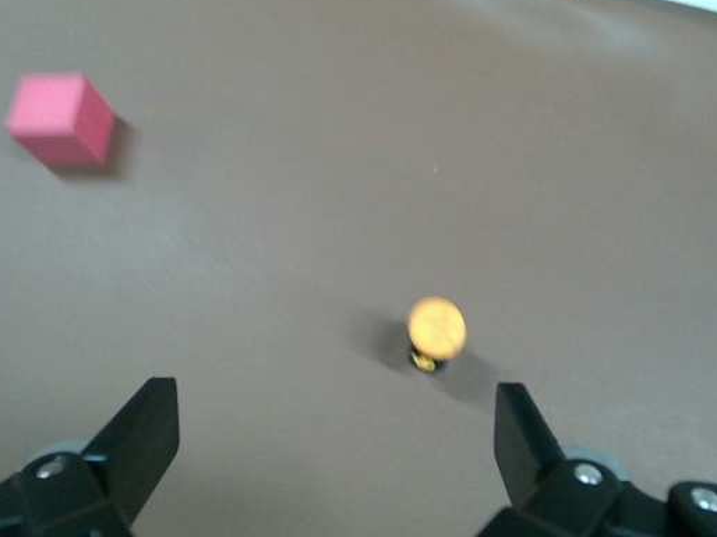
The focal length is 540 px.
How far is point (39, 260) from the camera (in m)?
0.477
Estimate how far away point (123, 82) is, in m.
0.554
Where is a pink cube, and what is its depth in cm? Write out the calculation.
Position in the image: (62, 119)
Endpoints: (59, 74), (59, 166)
Span in pixels = 166 - 74 = 92 px
Real span: about 8.5 cm
Depth = focal length * real span / span in pixels = 540 * 8.5 / 92 = 49.9 cm
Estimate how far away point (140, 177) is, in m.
0.507
